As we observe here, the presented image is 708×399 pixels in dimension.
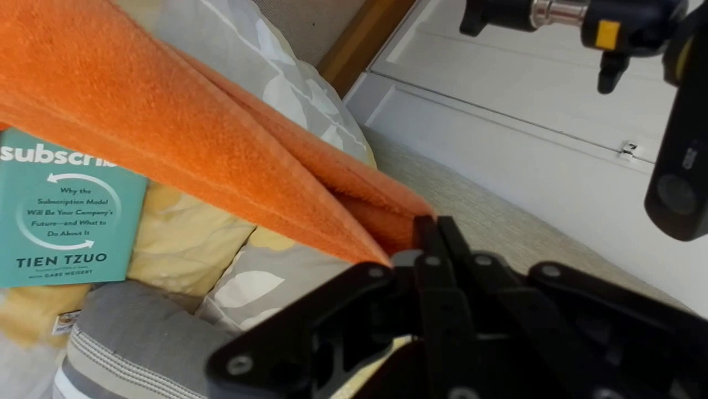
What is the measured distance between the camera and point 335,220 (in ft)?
0.535

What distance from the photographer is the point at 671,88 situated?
1.012m

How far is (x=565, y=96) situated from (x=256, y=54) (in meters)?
0.920

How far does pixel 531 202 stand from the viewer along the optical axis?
3.544ft

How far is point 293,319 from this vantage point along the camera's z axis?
99 mm

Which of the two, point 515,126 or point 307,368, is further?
point 515,126

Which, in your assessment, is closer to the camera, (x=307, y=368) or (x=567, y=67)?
(x=307, y=368)

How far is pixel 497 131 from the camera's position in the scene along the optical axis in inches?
48.10

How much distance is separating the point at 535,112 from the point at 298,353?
1.247 metres

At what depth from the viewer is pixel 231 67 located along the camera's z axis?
23.40 inches

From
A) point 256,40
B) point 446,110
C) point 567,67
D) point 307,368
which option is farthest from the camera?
point 446,110

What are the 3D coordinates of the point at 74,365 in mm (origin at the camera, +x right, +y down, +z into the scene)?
(-412, 239, 592)

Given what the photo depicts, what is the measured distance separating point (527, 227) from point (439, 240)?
733 mm

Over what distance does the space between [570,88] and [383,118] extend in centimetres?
61.4

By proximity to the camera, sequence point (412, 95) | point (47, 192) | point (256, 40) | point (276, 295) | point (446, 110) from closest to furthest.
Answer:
point (47, 192) → point (256, 40) → point (276, 295) → point (446, 110) → point (412, 95)

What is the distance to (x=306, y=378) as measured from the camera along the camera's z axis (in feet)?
0.284

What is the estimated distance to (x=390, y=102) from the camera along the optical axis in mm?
1513

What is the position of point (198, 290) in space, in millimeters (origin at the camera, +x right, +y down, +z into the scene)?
(-290, 162, 740)

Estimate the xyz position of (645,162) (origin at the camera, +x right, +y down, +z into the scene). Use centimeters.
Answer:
(69.1, -9.3, 97.3)

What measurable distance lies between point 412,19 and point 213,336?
4.718 ft

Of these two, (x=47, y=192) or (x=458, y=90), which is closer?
(x=47, y=192)

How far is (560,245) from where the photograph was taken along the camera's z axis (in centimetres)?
77.2

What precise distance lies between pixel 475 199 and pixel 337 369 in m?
0.814
